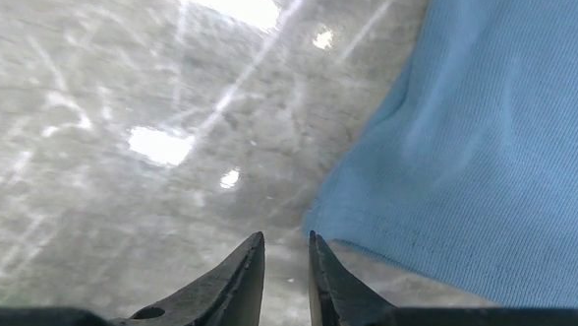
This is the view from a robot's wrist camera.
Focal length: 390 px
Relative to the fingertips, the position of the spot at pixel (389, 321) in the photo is lower.
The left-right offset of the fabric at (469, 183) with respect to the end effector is 8.5 centimeters to the right.
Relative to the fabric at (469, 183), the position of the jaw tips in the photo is lower.
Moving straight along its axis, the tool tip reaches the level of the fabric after 4.0 centimeters.
